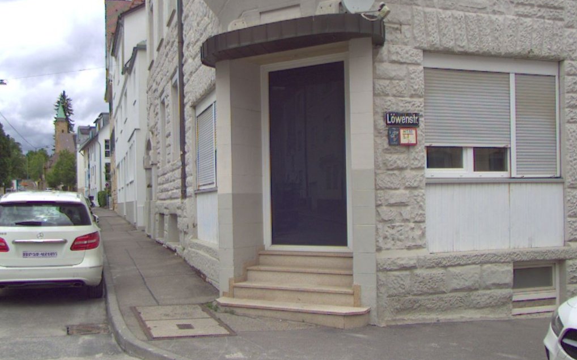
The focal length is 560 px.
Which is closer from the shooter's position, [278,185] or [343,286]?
[343,286]

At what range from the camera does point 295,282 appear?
6939mm

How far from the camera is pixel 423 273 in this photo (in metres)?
6.94

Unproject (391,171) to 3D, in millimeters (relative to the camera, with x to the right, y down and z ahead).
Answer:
(1193, -92, 6901)

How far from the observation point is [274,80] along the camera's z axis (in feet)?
24.7

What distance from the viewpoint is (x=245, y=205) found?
24.1ft

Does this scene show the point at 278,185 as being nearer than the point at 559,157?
Yes

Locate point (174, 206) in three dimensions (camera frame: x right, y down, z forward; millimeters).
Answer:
(-2334, 527, 11213)

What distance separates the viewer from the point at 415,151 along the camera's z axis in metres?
7.04

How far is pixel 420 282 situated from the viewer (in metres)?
6.91

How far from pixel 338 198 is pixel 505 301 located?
252cm

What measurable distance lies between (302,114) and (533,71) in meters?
3.16

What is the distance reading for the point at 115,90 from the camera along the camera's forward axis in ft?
96.3

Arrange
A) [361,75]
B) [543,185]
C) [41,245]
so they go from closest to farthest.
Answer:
[361,75] < [41,245] < [543,185]

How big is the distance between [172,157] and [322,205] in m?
5.35

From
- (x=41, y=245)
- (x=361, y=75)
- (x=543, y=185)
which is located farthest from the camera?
(x=543, y=185)

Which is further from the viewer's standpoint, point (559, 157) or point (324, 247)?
point (559, 157)

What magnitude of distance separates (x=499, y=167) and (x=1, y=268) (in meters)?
6.76

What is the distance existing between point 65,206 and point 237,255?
2.49 m

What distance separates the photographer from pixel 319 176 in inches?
286

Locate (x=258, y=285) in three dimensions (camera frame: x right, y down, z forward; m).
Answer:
(-0.39, 1.29, 7.12)

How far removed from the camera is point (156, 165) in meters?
14.4

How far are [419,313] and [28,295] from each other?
5363 mm
